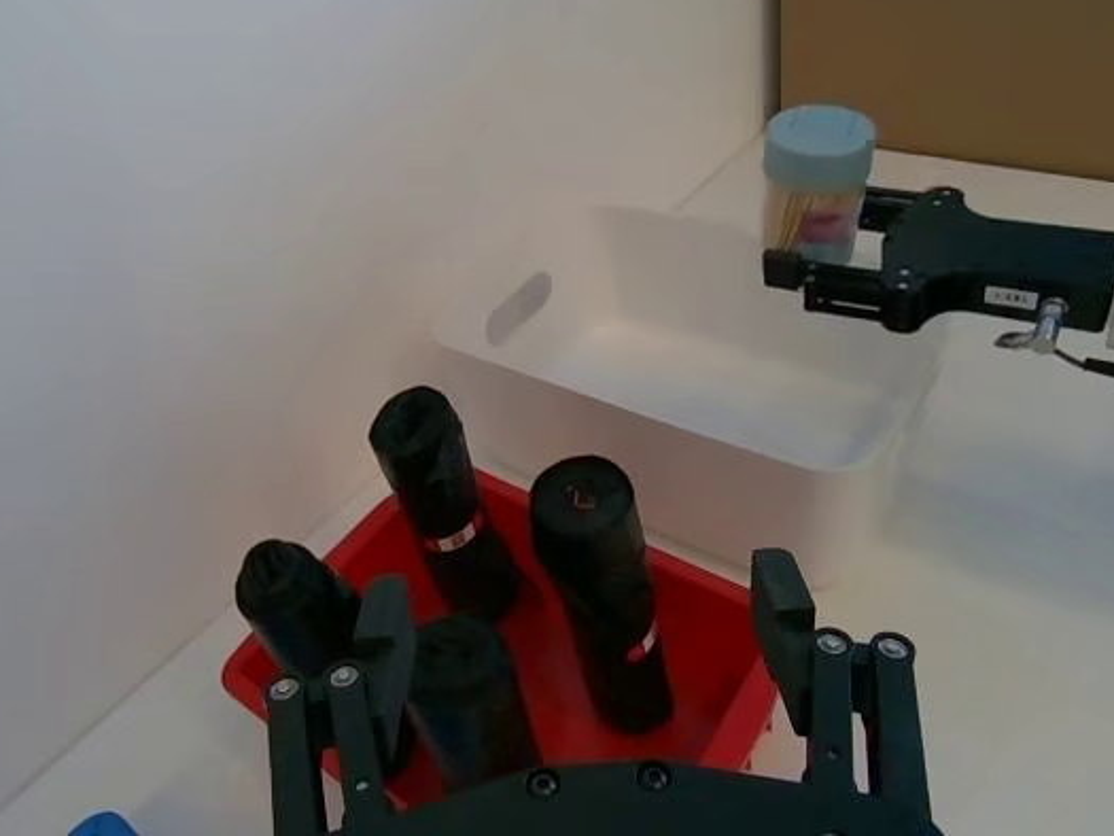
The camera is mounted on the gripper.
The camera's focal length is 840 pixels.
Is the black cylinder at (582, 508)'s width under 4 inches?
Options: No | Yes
Yes
